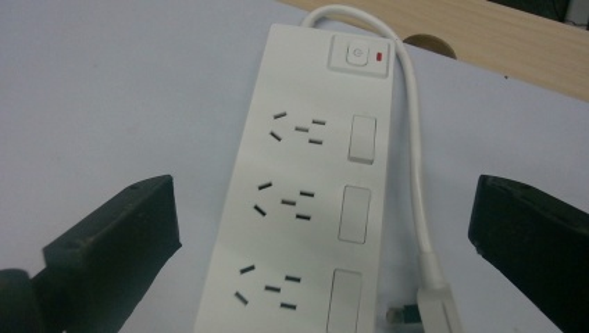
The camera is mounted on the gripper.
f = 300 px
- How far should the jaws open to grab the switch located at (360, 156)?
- 0.013 m
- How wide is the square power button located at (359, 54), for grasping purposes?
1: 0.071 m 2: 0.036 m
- 2: 0.036 m
